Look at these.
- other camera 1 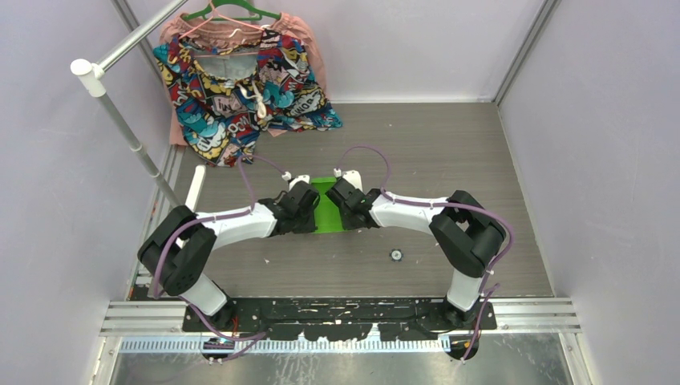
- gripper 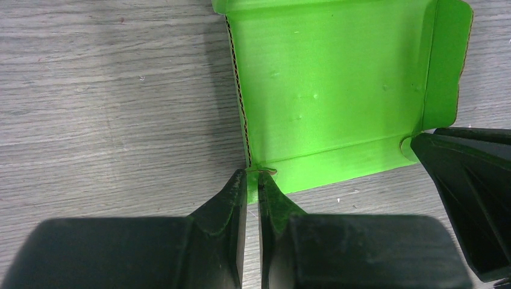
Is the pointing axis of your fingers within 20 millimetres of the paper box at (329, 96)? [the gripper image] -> no
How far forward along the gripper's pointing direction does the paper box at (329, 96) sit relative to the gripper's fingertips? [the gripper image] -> 30 millimetres.
